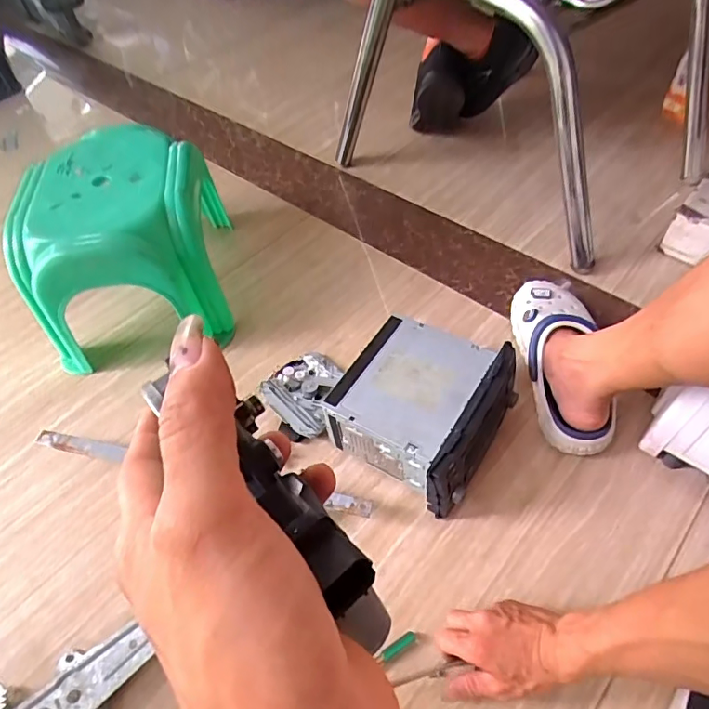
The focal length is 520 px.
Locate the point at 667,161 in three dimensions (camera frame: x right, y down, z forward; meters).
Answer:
(0.663, -0.409, 1.096)

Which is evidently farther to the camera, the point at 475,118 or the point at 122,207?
the point at 475,118

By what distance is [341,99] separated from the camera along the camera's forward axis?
1.378 meters

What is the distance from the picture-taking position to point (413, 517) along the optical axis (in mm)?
659

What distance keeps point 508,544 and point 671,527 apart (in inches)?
7.92

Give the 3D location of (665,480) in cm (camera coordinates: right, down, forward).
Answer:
(40.3, 16.3, 66.8)

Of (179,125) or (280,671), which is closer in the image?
(280,671)

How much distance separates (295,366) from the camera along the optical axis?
0.778 meters

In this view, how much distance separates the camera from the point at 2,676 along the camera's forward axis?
580 millimetres

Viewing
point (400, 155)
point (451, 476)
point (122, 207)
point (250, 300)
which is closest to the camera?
point (451, 476)

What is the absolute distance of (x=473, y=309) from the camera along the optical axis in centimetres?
85.3

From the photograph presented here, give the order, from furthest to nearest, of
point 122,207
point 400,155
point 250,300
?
point 400,155 > point 250,300 > point 122,207

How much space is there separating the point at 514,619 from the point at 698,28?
148.0 cm

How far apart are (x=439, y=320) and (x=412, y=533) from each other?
0.369m

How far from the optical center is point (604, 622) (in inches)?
17.14

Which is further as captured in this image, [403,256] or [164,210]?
[403,256]

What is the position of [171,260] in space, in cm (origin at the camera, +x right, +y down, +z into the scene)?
(-24.8, -12.7, 70.7)

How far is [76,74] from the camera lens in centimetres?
126.5

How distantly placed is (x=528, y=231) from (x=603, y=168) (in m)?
0.402

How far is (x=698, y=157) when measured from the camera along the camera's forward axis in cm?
110.2

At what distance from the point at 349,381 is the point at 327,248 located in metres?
0.358

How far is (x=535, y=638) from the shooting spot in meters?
0.493

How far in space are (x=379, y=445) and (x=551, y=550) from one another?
241mm
